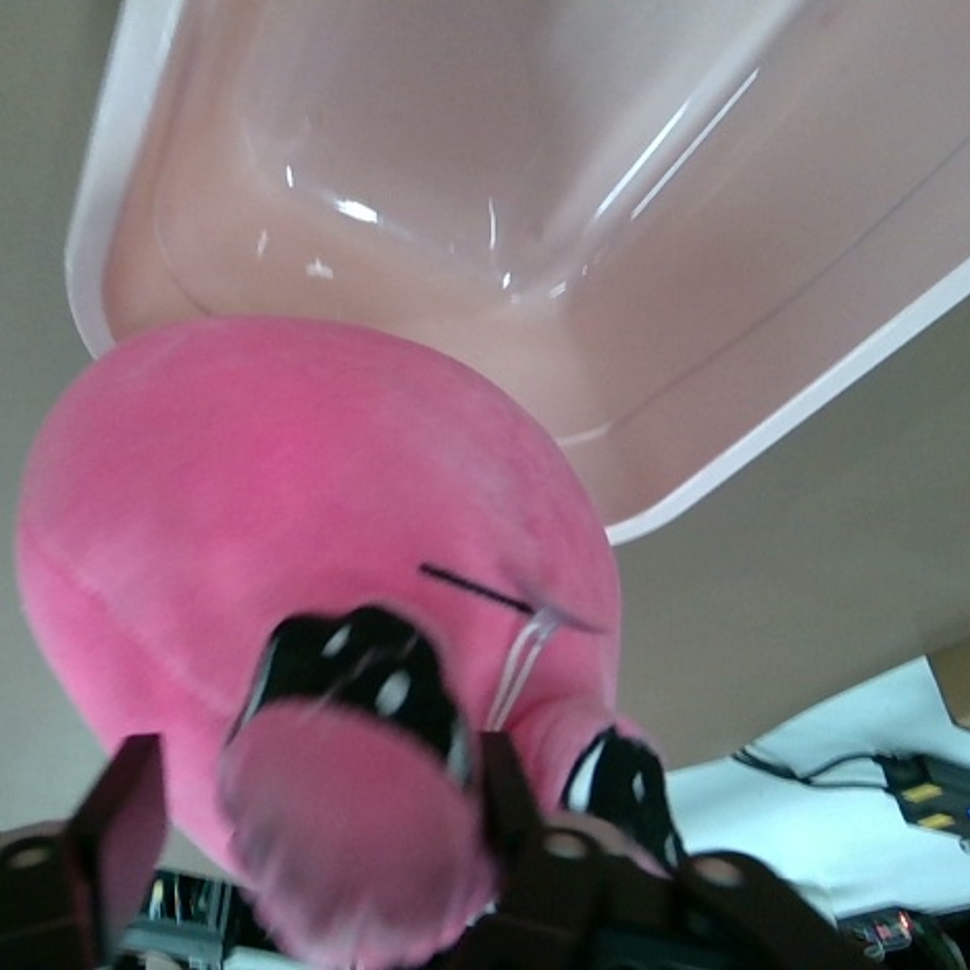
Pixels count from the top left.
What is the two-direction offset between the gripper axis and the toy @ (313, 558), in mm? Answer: It's 2 mm left and 37 mm up.
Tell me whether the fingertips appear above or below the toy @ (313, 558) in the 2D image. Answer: The fingertips appear below the toy @ (313, 558) in the 2D image.
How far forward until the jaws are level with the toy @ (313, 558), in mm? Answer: It's 26 mm.
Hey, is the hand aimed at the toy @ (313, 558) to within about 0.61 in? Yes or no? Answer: no
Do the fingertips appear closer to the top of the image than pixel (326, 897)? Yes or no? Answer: Yes.
